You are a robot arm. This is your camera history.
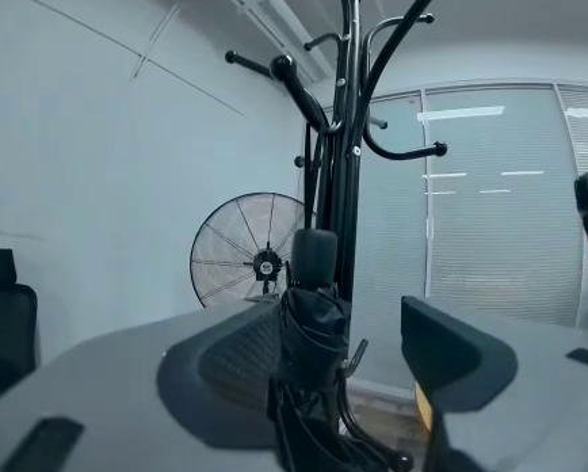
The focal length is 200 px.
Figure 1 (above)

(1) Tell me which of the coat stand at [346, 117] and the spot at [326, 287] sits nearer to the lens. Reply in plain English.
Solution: The spot at [326, 287].
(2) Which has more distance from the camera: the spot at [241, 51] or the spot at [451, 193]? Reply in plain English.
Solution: The farther one is the spot at [241, 51].
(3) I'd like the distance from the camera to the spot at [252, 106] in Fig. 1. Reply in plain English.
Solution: Roughly 1634 mm from the viewpoint.
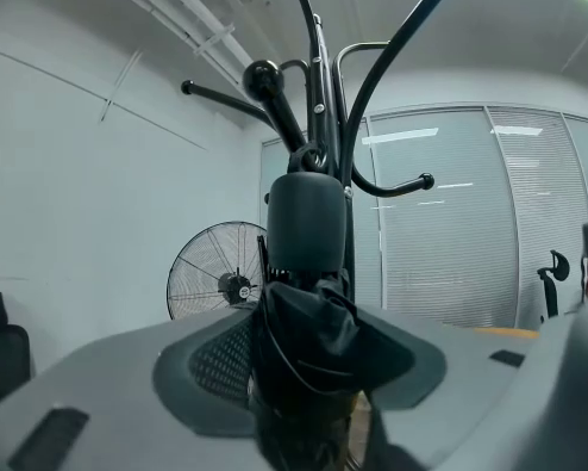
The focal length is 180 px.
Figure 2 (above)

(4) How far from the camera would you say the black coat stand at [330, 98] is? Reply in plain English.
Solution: Close to 177 mm.
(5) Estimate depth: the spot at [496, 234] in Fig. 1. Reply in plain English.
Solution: 873 mm.
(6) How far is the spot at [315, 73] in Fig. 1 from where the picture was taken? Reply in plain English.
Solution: Close to 1611 mm.
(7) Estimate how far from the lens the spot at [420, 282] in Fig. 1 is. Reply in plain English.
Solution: Close to 1173 mm.
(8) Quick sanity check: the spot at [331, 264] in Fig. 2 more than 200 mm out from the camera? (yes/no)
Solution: no
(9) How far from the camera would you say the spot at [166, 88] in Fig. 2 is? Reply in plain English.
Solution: 1016 mm from the camera.
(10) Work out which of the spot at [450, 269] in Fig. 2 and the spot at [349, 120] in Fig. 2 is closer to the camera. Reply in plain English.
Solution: the spot at [349, 120] in Fig. 2
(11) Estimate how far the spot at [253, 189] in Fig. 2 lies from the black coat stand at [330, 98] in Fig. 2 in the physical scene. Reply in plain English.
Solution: About 1666 mm.
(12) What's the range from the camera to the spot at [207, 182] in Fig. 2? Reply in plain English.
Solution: Maybe 1473 mm.
